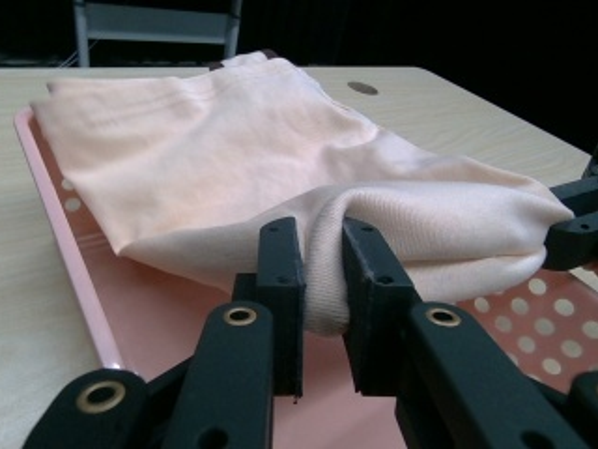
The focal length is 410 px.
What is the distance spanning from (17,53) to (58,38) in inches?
8.17

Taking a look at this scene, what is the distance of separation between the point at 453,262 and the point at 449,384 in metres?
0.092

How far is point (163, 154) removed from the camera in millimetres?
234

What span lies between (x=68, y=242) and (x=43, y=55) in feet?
7.803

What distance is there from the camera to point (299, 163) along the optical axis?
25.5 centimetres

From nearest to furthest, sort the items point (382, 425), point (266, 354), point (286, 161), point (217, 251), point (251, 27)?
point (266, 354), point (217, 251), point (382, 425), point (286, 161), point (251, 27)

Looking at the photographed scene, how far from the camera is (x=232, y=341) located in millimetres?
64

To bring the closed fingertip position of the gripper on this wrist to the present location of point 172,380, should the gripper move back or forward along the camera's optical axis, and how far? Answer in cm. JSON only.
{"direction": "back", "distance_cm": 4.8}

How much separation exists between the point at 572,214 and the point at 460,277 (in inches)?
2.64

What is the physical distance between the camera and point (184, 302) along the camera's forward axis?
23.1 cm

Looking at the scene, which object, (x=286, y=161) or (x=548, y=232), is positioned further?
(x=286, y=161)

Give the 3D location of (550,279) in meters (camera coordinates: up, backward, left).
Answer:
(-0.028, -0.211, -0.128)

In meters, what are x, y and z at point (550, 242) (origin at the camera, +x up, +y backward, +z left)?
(-0.007, -0.168, -0.101)

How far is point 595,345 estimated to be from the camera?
200 mm

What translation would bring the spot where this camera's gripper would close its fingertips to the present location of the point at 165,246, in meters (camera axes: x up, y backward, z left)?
(-0.002, -0.059, 0.062)

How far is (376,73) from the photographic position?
709 mm

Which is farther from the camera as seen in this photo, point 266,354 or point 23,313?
point 23,313

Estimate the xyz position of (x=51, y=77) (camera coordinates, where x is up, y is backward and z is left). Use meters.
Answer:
(0.157, -0.419, 0.265)

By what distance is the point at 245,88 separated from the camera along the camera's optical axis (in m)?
0.268

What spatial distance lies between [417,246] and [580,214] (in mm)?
107

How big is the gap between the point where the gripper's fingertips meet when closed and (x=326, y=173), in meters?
0.146

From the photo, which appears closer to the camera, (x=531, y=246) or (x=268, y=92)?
(x=531, y=246)

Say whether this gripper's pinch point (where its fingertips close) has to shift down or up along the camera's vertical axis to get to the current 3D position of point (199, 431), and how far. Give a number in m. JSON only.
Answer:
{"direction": "down", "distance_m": 0.017}

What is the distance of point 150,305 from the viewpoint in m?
0.224

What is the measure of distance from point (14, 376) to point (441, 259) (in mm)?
195

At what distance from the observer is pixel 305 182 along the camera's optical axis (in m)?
0.246

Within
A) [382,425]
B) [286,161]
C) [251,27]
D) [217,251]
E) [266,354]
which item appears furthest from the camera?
[251,27]
